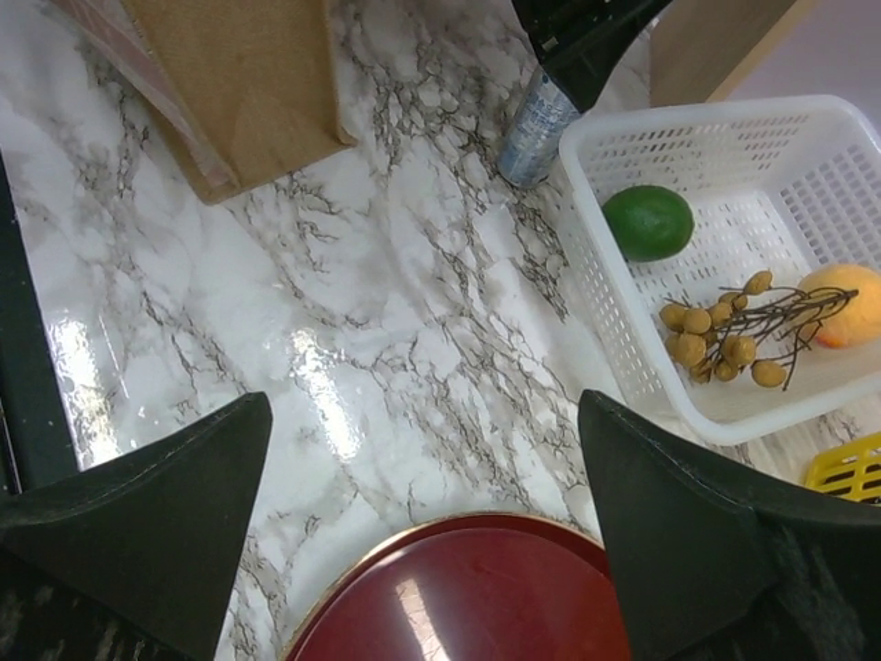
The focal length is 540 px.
### The brown bag at pixel (x=234, y=75) is on the left or the right of the end effector?
left

### How far is it, along the gripper's heading, from the fingertips to the can at pixel (x=545, y=110) (mm)? Leave out the unit.
321

### what sideways move puts the gripper in line with the can at pixel (x=545, y=110) (mm)?
88 to the right

### How far ahead along the tool axis is the brown bag at pixel (x=234, y=75) from the TCP (mm)? Leave out the unit.
273

